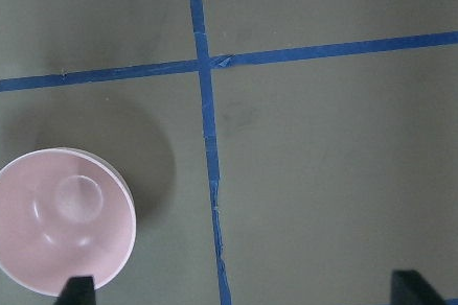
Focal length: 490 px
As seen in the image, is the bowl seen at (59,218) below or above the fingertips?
Above.

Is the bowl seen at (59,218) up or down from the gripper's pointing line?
Down.

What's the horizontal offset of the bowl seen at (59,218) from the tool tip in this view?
Left 142 mm.

